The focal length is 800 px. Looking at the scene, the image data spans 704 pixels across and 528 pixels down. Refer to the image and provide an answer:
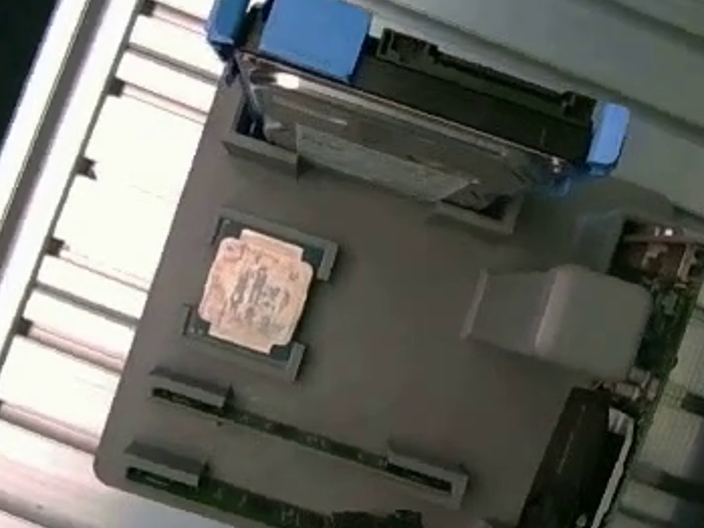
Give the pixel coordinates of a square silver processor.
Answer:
(255, 287)

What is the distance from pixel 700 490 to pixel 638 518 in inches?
1.28

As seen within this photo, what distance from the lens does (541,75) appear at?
1.235 feet

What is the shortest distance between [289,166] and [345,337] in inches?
3.23

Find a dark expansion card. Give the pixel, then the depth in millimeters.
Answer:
(573,478), 302 millimeters

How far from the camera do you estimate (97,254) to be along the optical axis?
36.8cm

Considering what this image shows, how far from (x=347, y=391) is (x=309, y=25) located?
19.3cm

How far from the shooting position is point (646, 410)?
0.29 m

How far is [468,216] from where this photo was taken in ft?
1.08

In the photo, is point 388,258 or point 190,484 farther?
point 388,258

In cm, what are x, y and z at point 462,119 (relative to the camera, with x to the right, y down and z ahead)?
(3.0, -3.9, 21.7)

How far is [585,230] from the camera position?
36.0cm

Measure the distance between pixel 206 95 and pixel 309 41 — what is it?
169mm

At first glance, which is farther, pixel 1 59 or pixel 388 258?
pixel 1 59

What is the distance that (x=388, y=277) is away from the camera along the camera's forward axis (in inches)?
14.26

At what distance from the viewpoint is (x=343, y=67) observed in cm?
21.1

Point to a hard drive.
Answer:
(414, 107)

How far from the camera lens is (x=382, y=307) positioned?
1.187 ft

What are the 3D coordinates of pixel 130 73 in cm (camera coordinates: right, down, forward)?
(-10.3, -8.9, 36.8)

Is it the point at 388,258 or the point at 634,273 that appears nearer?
the point at 634,273
